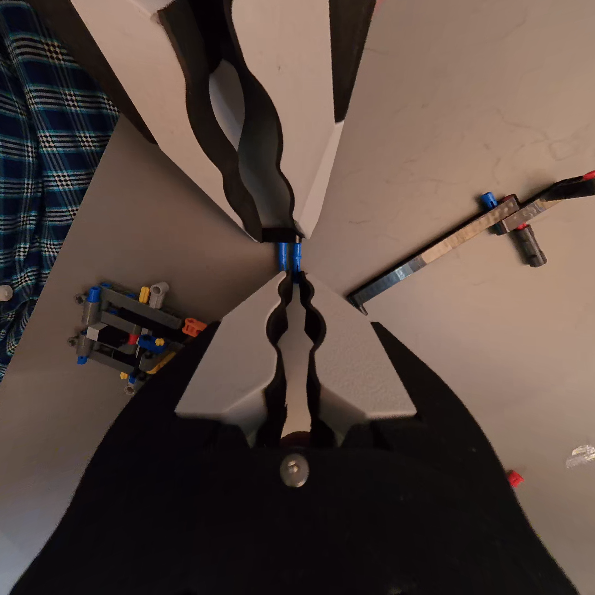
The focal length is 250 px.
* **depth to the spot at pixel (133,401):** 7 centimetres
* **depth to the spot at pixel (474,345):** 16 centimetres
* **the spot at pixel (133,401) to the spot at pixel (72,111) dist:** 18 centimetres
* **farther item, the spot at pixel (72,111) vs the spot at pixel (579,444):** the spot at pixel (579,444)
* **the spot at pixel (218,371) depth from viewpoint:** 7 centimetres
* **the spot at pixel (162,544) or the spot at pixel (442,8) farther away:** the spot at pixel (442,8)
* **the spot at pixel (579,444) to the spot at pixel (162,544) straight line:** 26 centimetres
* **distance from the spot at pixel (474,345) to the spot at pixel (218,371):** 16 centimetres
